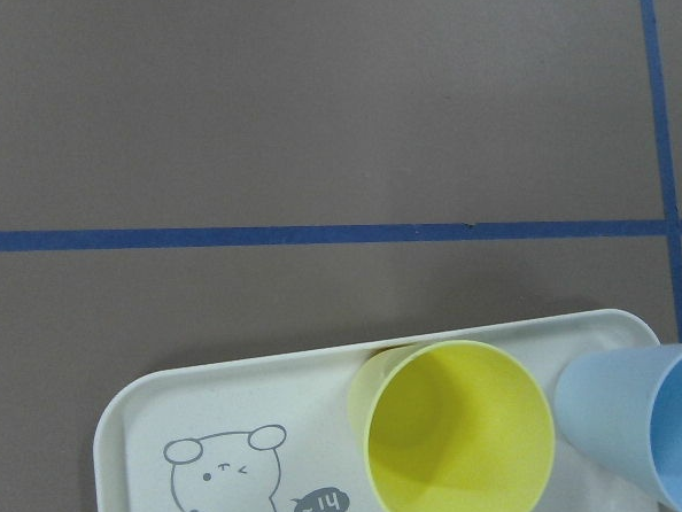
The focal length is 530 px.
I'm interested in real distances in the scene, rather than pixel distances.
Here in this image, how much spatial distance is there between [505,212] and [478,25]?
4.48 inches

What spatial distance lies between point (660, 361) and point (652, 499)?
0.412ft

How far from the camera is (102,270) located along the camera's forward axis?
0.264 m

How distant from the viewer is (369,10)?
307 mm

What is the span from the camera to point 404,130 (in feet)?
0.994

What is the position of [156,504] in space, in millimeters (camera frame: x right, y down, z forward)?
(-89, 120, 256)

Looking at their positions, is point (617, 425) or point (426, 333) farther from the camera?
point (426, 333)

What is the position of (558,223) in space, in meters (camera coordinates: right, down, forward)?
(0.128, -0.019, 0.316)

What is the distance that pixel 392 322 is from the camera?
0.290 metres

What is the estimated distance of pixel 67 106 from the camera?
0.883ft

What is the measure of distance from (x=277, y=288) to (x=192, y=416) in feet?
0.248

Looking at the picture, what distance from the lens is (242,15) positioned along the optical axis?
29.2 centimetres

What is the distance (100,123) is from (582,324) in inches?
11.18

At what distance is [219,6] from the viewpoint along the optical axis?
290 millimetres

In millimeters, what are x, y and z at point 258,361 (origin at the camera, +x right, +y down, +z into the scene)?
(-41, 52, 265)

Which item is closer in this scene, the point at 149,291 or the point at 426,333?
the point at 149,291

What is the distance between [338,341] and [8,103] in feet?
0.675

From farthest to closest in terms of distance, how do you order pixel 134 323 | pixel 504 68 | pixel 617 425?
pixel 504 68
pixel 134 323
pixel 617 425

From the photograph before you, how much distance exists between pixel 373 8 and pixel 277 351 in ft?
0.662

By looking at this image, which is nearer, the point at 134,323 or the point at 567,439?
the point at 134,323

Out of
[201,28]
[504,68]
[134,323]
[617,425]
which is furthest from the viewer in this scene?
[504,68]

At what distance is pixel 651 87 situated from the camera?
33.8cm

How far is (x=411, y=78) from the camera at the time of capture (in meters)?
0.307
